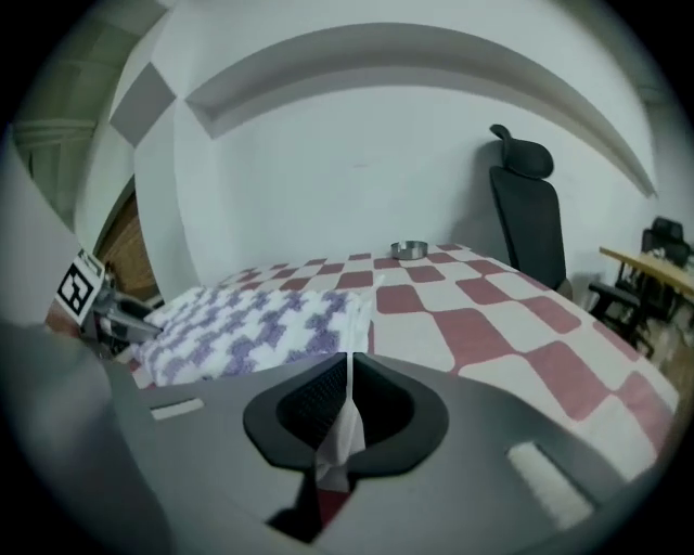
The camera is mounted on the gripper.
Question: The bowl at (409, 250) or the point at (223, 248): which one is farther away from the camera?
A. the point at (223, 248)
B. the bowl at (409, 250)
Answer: A

